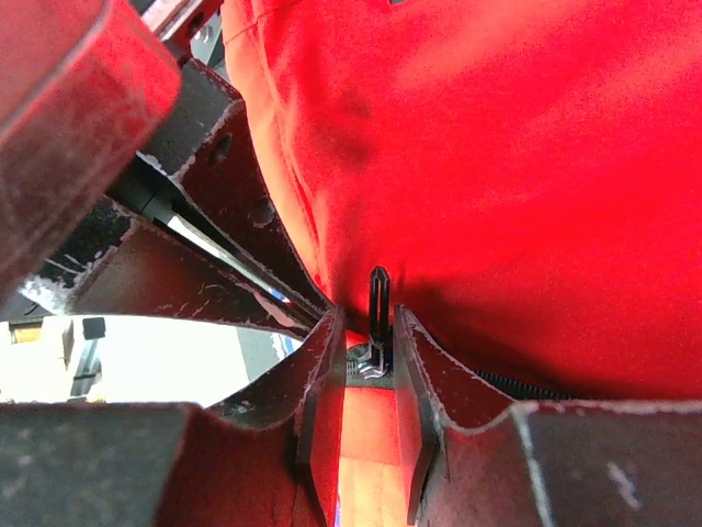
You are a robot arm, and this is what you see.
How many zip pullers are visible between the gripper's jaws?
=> There is one zip puller visible between the gripper's jaws.
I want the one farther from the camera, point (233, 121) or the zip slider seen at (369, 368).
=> the zip slider seen at (369, 368)
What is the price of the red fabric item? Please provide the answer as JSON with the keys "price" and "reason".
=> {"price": null, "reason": "The price cannot be determined from the photo."}
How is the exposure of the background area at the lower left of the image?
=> The background area at the lower left is very bright and appears overexposed.
